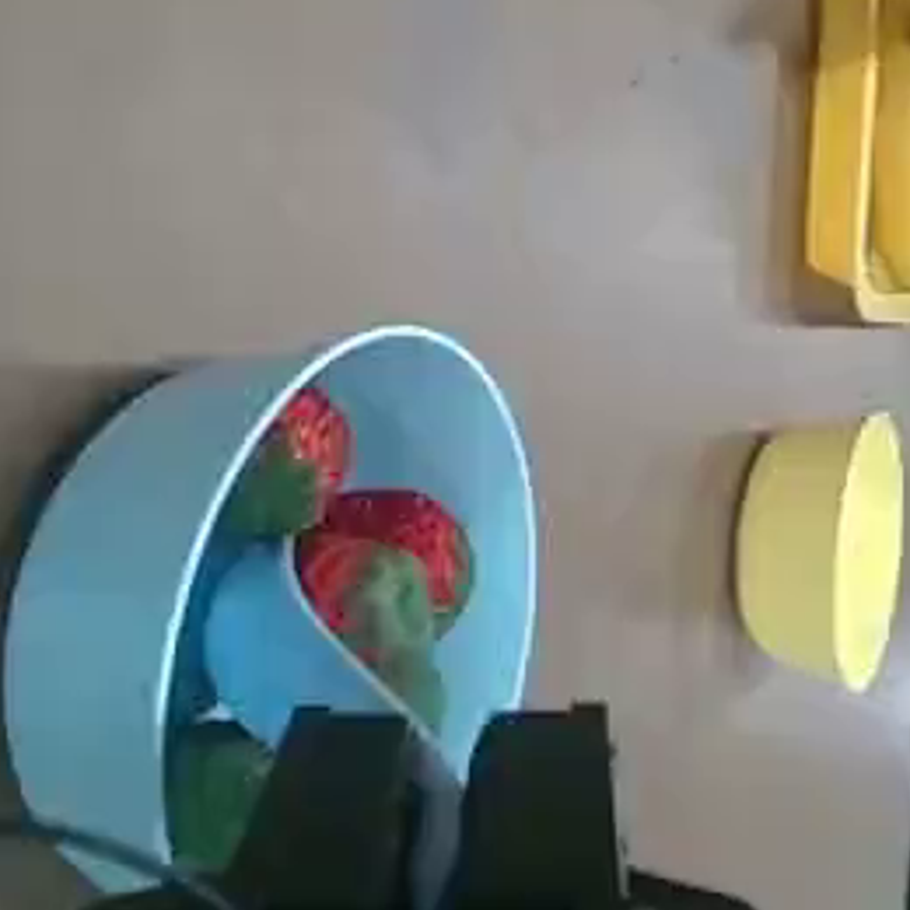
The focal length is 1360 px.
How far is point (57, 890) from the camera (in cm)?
24.2
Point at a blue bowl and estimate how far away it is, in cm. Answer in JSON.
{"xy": [117, 593], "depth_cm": 20.1}
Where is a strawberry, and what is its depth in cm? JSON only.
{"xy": [295, 470], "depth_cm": 23.7}
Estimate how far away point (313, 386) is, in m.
0.246
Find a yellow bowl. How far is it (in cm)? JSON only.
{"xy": [824, 498], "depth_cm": 53.8}
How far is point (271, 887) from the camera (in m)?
0.110
